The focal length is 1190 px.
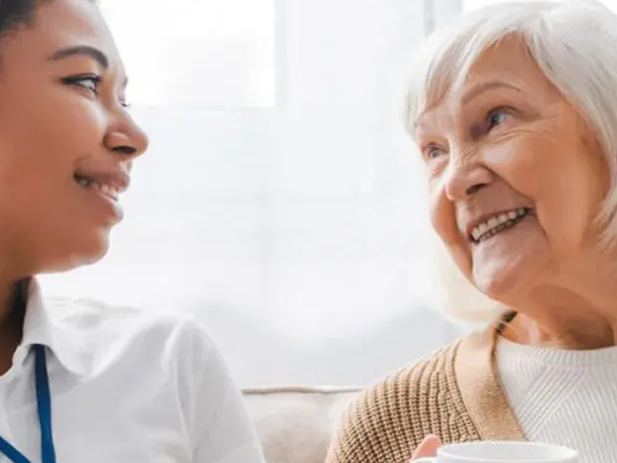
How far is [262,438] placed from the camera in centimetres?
142

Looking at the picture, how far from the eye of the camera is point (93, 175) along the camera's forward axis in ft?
3.74

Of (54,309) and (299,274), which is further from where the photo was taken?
(299,274)

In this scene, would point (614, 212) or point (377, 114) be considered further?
point (377, 114)

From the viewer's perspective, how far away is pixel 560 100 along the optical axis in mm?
1314

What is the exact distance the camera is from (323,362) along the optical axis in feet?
6.24

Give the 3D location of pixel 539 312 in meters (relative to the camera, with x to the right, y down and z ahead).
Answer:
(0.26, 0.09, 1.37)

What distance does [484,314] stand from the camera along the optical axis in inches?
60.1

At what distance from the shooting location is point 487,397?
1311 mm

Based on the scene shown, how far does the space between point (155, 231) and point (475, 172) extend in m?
0.66

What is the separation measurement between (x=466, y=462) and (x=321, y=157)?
3.67 feet

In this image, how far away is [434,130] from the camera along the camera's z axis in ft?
4.46

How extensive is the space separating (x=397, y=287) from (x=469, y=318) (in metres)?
0.41

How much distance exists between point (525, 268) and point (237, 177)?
68 cm

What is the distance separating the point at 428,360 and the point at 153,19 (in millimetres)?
731

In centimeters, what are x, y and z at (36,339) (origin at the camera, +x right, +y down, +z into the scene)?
(-27, 11, 115)

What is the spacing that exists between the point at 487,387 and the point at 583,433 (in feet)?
0.37

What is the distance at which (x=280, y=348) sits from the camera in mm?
1870

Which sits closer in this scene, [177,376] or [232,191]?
[177,376]

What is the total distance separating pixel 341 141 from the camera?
191 cm

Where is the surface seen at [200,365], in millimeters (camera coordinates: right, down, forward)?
(-115, 143, 1261)
